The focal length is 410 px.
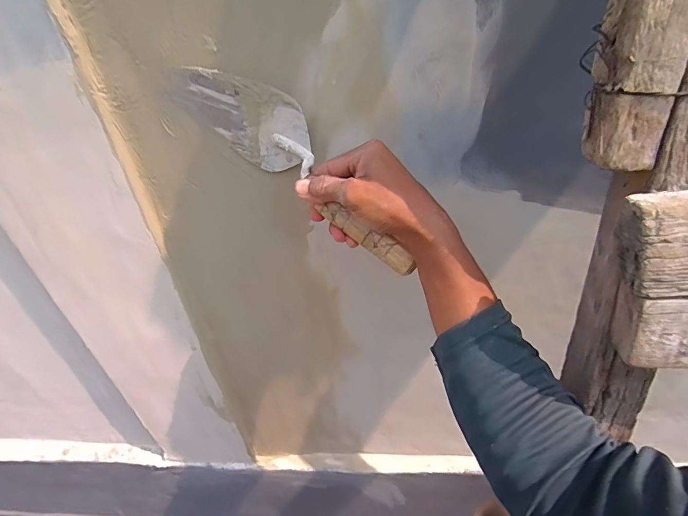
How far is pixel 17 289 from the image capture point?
0.606 meters

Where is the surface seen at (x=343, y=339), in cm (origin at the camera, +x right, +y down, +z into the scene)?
(0.0, 12.8, 63.7)

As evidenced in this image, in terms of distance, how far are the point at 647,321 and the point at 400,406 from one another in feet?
1.760

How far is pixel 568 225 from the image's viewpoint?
461mm

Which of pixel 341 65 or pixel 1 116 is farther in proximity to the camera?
pixel 1 116

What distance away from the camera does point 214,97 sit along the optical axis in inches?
16.02

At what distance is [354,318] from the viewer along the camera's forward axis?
0.598 metres

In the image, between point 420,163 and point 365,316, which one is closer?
point 420,163

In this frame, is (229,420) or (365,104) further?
(229,420)

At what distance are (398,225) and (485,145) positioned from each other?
0.159m

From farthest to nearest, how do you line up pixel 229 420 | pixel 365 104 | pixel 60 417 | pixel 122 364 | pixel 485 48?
pixel 60 417 > pixel 229 420 > pixel 122 364 > pixel 365 104 > pixel 485 48

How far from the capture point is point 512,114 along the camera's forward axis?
40.1cm

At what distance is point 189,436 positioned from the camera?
0.812 metres

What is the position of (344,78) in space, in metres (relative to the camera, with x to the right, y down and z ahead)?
(0.001, -0.173, 0.390)

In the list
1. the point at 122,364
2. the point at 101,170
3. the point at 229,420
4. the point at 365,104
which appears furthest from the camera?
the point at 229,420

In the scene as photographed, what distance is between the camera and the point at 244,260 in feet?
1.801

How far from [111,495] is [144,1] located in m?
1.143

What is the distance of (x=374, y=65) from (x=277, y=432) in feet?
2.317

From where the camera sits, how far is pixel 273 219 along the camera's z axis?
50.7 cm

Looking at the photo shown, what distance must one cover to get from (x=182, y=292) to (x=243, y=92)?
303 millimetres

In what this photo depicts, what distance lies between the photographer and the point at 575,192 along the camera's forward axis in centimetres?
43.1

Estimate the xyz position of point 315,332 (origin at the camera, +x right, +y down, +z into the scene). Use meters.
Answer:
(-0.044, 0.116, 0.635)

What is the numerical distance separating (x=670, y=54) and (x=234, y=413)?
2.554 feet
